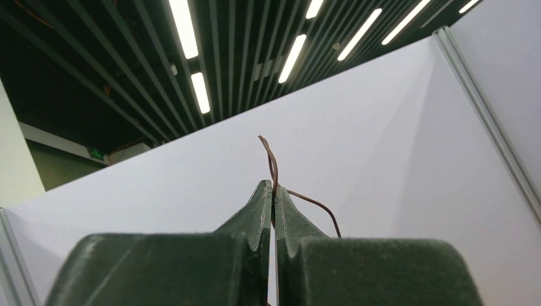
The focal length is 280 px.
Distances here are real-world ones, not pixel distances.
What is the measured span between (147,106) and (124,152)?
975 mm

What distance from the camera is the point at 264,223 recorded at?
9.3 cm

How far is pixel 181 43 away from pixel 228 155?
169.2cm

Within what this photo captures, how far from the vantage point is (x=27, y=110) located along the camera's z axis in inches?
82.15

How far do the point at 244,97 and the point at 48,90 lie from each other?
6.733 ft

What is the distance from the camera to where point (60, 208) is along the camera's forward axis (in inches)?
23.12

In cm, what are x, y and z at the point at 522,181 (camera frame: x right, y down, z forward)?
(70.3, 7.3, 77.3)

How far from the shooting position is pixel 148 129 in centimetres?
326.0

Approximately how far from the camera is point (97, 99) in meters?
2.364

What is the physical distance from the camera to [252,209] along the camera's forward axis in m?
0.105

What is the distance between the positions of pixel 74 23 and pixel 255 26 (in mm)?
1302

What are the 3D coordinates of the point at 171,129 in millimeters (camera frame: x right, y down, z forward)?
(-1310, -339, 3484)

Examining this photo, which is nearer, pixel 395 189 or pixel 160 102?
pixel 395 189

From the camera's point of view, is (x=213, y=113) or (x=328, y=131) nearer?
(x=328, y=131)

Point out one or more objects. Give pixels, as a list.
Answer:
- thin brown cable (274,159)

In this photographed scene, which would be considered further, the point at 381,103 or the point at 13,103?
the point at 13,103

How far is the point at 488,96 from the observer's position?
2.567 ft

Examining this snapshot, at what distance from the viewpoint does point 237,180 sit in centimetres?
66.1
